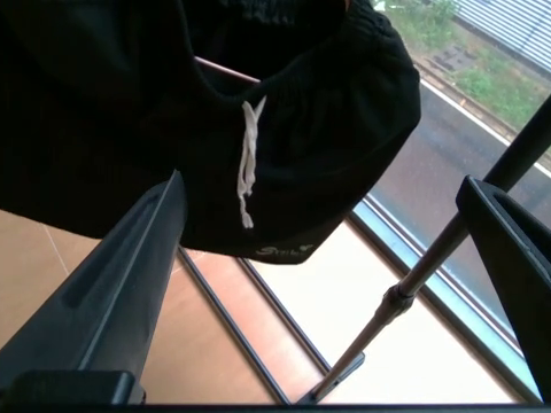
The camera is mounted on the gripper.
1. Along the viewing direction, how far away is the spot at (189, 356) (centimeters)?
119 cm
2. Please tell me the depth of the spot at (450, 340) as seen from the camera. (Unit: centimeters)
131 cm
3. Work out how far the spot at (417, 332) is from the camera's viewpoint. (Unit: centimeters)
132 cm
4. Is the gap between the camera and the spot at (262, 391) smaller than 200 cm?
yes
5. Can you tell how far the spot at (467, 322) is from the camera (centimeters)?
131 cm
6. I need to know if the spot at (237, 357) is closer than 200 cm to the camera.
yes
